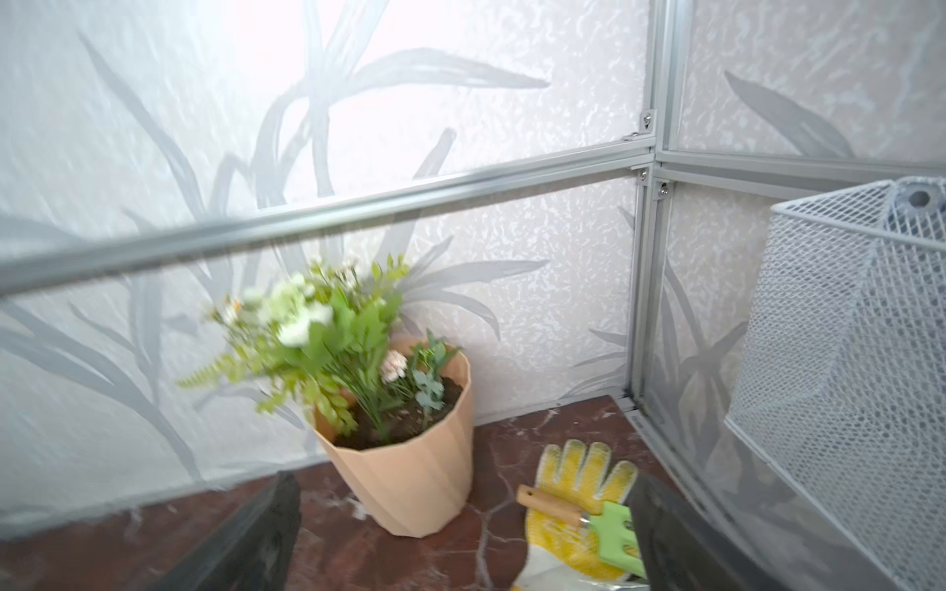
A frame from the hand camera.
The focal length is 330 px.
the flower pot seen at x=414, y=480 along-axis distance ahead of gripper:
0.182 meters
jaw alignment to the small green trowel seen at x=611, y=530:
0.174 meters to the right; 0.315 meters down
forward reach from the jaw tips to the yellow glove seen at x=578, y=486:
0.227 meters
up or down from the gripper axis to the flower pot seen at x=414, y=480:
down
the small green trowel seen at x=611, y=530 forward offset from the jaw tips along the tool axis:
0.174 meters
